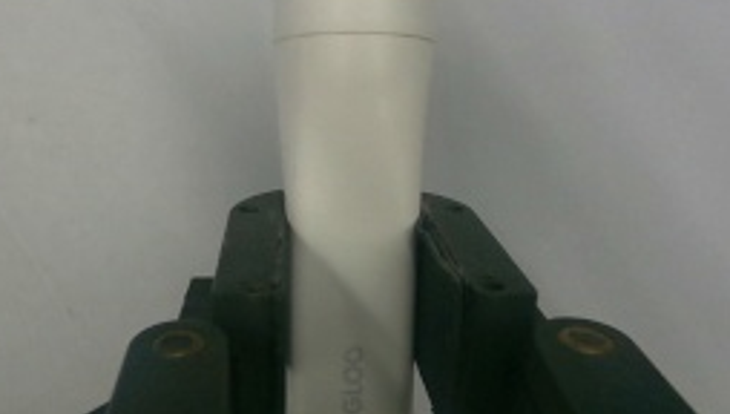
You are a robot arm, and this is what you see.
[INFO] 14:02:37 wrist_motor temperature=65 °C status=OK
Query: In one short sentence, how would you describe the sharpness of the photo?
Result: The photo is somewhat soft and blurry.
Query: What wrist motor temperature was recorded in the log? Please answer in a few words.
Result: 65 °C
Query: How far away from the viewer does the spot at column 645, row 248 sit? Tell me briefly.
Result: Approximately 0.150 metres.
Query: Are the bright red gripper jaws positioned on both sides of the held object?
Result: Yes, but they are dark, not red.
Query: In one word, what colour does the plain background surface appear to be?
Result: Grey
